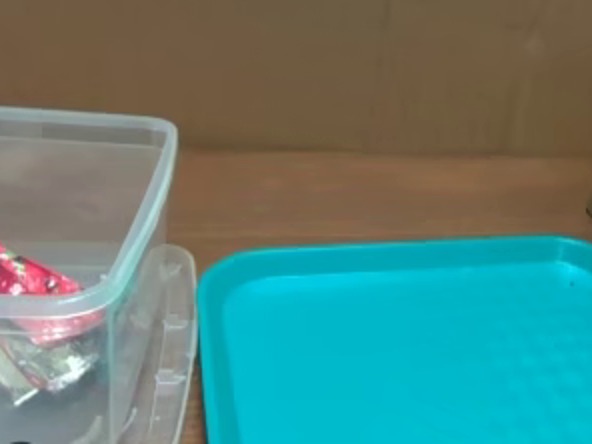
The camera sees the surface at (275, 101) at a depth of 60.4 cm.
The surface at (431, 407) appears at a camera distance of 33.1 cm.
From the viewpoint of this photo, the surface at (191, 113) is 60.4 cm away.
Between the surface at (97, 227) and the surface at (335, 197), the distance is 19.8 cm.
